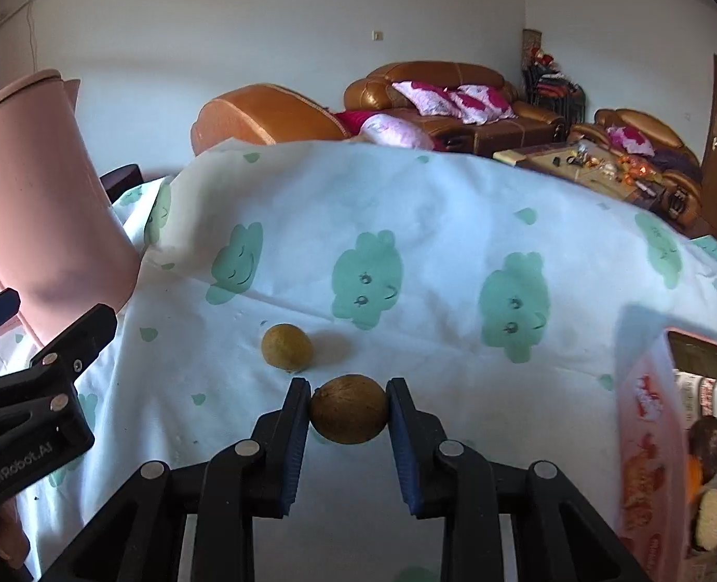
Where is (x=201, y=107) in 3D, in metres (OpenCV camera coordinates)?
(-1.019, -1.231, 1.668)

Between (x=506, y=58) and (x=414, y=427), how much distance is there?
437.0cm

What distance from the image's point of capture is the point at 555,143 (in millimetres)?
1593

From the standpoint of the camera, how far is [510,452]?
0.12m

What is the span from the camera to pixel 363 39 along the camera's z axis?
78.33 inches

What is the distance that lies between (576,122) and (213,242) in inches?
166.35

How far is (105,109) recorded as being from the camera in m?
1.25

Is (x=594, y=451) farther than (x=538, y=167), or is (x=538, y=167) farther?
(x=538, y=167)

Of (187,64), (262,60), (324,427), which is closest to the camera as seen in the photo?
(324,427)

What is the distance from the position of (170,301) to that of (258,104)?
1.06 meters

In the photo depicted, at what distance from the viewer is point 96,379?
15.2 cm

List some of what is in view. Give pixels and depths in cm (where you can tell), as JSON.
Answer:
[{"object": "pink carton", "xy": [653, 446]}, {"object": "cloth", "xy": [445, 218], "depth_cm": 19.4}]

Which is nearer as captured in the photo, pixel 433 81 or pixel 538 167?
pixel 538 167

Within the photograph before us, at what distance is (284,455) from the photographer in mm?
71

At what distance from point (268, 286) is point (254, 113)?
101.3 cm

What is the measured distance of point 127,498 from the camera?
4.4 cm

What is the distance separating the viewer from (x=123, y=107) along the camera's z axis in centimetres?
132.9

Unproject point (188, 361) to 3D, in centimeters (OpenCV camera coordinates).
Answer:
(-10.0, 4.1, 16.6)
